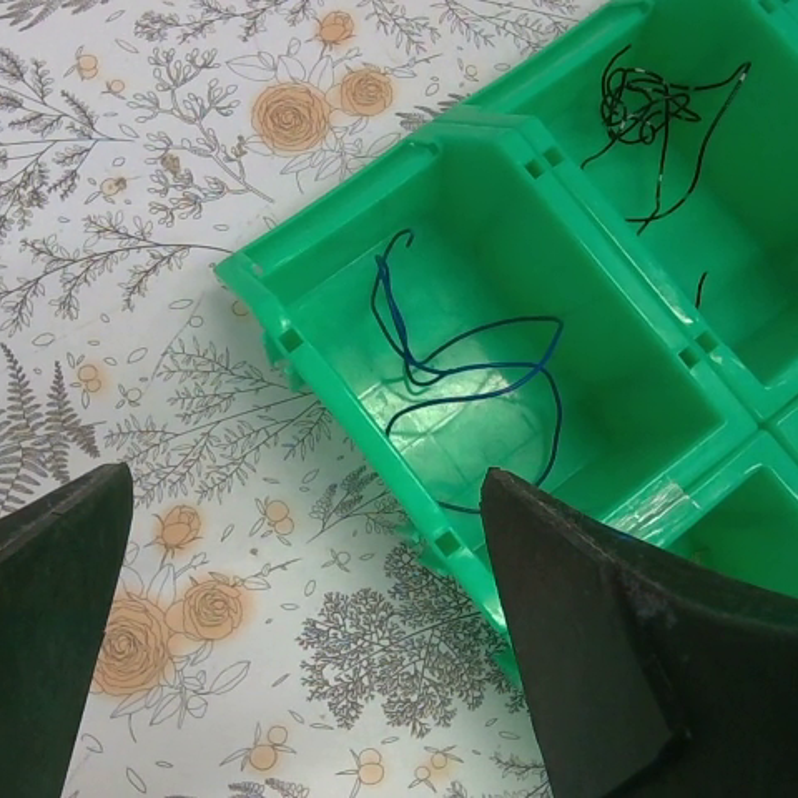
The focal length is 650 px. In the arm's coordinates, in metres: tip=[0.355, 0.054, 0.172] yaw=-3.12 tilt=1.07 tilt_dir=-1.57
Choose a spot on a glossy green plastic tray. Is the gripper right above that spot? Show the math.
Glossy green plastic tray: at (682, 391)
Going straight down, the gripper lands at: (300, 507)
Error right in the image ≈ 0.140 m
Error up in the image ≈ 0.040 m
Image right, in the arm's axes = (cos(yaw), sin(yaw)) = (cos(-3.12), sin(-3.12)) = (-1.000, -0.022)
Image up, in the arm's axes = (-sin(yaw), cos(yaw)) = (0.022, -1.000)
Move = error right × image right + error up × image up = 0.140 × (-1.000, -0.022) + 0.040 × (0.022, -1.000) = (-0.139, -0.043) m
Target = tip + move = (0.355, 0.054) + (-0.139, -0.043) = (0.216, 0.011) m
Length of the move = √((-0.139)² + (-0.043)²) = 0.145 m
Lined up (within 0.02 m)? 0.145 ≥ 0.02, so no
